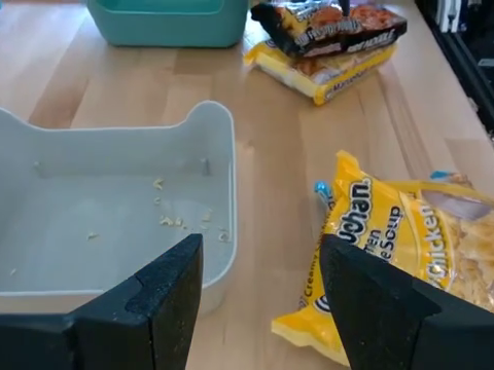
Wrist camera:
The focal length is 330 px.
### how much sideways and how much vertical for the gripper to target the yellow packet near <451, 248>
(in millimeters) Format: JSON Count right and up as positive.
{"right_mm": 114, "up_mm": -39}

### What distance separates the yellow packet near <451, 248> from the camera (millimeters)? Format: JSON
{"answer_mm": 185}

